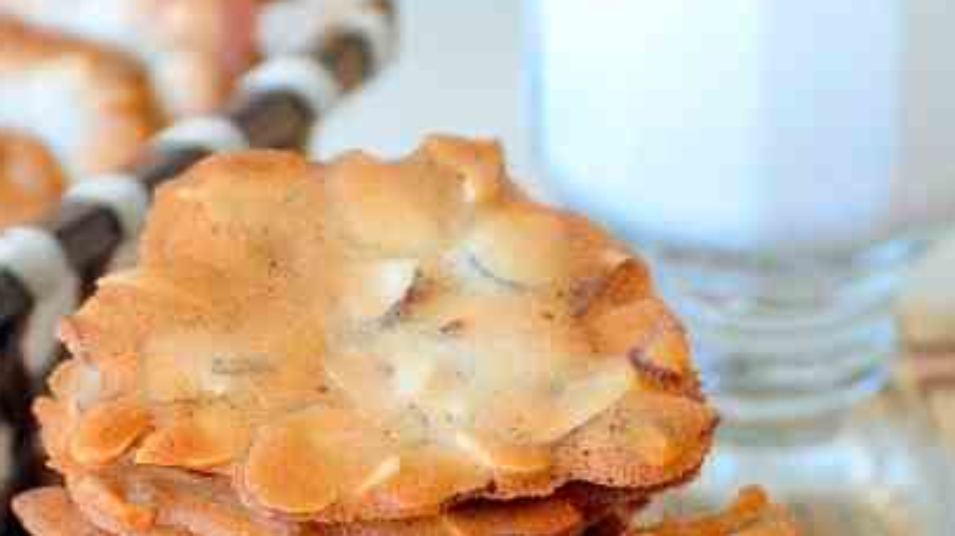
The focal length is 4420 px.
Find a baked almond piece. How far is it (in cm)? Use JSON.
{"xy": [375, 344], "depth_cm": 46.3}
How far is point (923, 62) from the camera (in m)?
0.558
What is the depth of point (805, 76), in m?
0.556
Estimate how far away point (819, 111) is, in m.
0.558
